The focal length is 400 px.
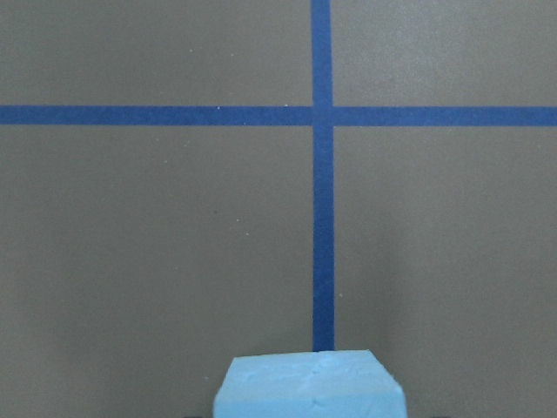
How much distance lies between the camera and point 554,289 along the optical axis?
18.5cm

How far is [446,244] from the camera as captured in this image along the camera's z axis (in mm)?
188

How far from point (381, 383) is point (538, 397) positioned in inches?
3.99

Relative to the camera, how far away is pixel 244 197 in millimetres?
192

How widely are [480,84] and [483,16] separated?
0.036 m

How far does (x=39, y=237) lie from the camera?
191 millimetres

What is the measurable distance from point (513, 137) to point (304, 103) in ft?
0.337

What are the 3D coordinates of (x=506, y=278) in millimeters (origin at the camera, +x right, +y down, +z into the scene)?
(106, 33, 186)

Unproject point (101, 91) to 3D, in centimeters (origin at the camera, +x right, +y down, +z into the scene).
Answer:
(-8.8, -5.8, 19.9)

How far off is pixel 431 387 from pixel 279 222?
10.1cm

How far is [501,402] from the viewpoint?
0.179 m

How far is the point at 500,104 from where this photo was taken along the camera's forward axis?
0.195 metres

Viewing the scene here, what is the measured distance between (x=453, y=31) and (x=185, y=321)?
0.631 ft

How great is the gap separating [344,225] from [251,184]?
4.8cm

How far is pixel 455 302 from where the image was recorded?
0.606 ft

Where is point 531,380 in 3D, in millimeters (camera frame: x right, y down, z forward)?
(114, 78, 180)

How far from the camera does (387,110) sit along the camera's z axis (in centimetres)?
19.6

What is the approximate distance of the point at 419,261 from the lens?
0.187 meters
